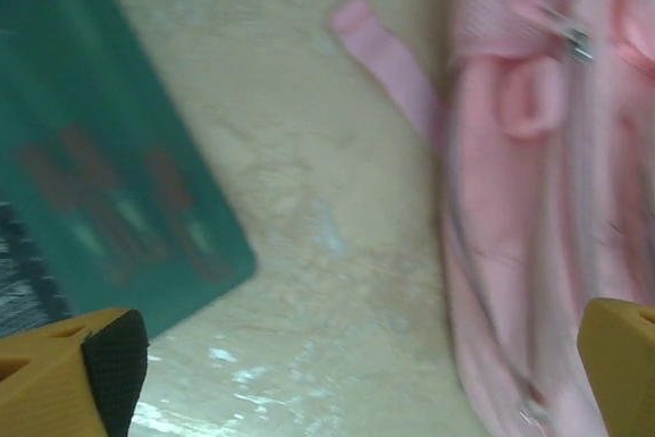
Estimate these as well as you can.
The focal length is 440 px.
If this photo were flipped top to bottom, which half would the green book seen at (94,153) appear in, right or left?
Left
If a robot mixed up left and right and fetched what it thought was the left one of the loose pink strap seen at (385,62) and the green book seen at (94,153) in this image, which would it bring, the loose pink strap seen at (385,62) or the green book seen at (94,153)?
The loose pink strap
Scanning the photo bottom row first and moving up, which gets encountered later, the loose pink strap seen at (385,62) or the green book seen at (94,153)?
The loose pink strap
